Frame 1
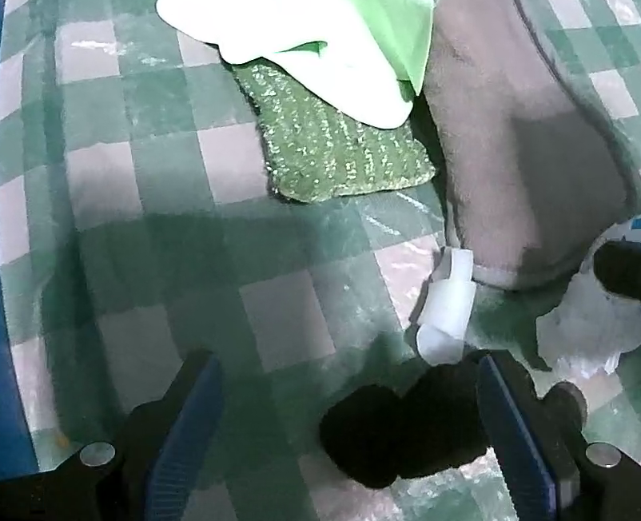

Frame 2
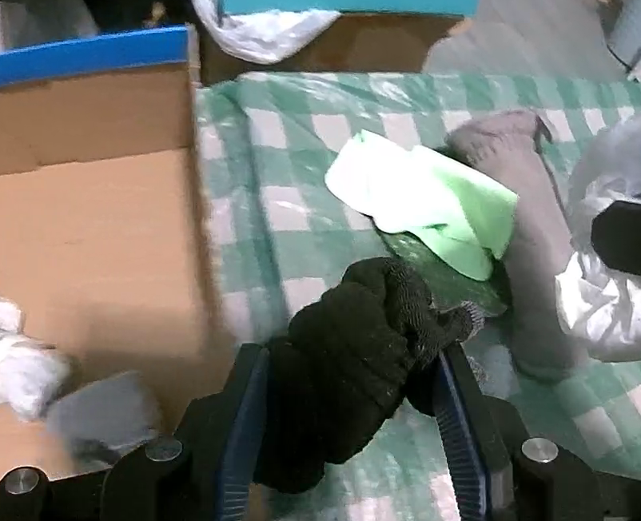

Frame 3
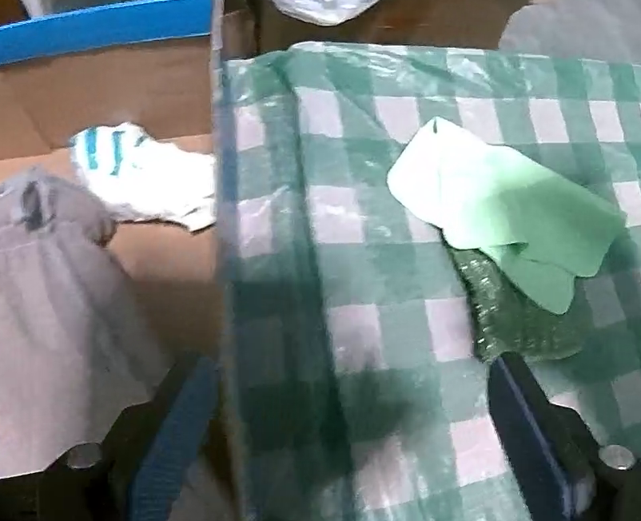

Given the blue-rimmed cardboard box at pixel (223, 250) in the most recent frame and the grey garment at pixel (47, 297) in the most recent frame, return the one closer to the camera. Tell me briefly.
It's the blue-rimmed cardboard box.
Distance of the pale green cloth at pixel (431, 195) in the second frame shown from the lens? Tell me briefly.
Around 33.9 cm.
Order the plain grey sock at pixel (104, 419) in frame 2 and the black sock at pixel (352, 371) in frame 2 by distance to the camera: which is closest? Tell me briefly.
The black sock is nearer the lens.
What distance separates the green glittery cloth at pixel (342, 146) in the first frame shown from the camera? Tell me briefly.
I'd say 19.9 cm.
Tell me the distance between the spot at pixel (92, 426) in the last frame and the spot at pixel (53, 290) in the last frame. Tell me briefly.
That's roughly 6.2 cm.
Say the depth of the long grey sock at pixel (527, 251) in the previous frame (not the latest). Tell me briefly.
It's about 31.5 cm away.
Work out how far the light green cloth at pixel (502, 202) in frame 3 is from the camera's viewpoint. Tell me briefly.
Around 27.1 cm.
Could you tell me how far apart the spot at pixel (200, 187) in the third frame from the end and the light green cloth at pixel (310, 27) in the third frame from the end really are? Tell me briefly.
Best guess: 8.5 cm.
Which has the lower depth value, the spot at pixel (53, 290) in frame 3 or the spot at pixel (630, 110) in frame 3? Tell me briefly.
It looks like the spot at pixel (53, 290) in frame 3 is nearer.
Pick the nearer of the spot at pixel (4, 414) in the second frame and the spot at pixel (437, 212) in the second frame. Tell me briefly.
That would be the spot at pixel (4, 414) in the second frame.
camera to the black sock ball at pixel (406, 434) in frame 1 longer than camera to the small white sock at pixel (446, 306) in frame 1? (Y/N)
N
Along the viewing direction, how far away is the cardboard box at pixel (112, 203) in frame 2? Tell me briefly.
Roughly 31.3 cm from the viewpoint.
